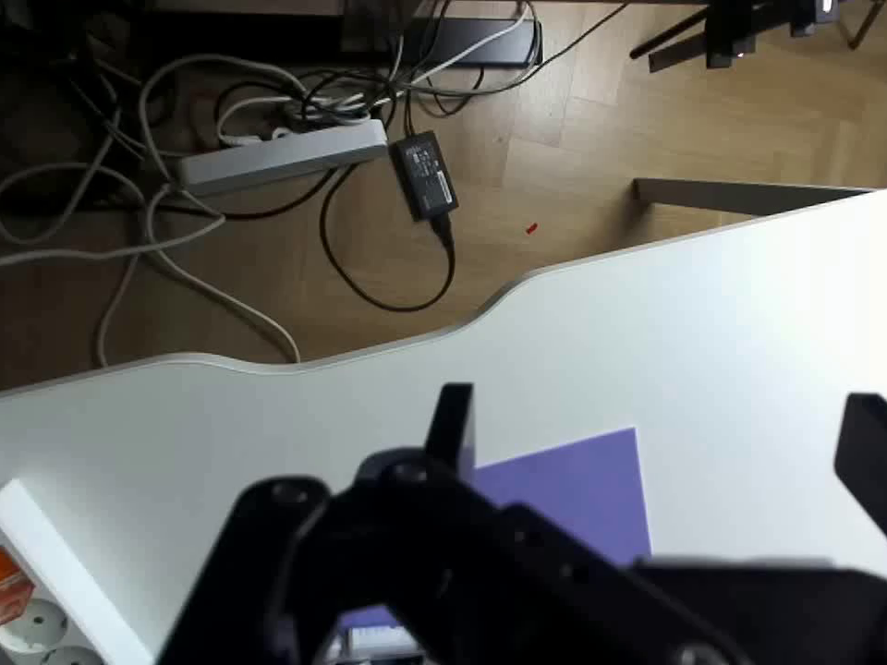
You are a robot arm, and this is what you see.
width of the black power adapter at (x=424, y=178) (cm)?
The black power adapter at (x=424, y=178): about 8 centimeters.
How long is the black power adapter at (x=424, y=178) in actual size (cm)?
Roughly 14 centimeters at its longest.
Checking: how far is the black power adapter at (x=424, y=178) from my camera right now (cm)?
I'd say 117 centimeters.
